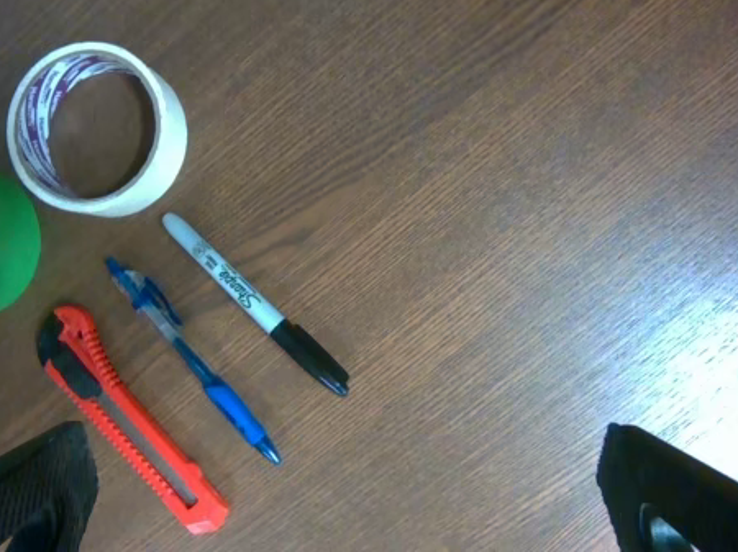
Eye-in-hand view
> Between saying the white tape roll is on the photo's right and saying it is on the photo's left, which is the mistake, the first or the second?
the first
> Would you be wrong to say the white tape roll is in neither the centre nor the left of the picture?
yes
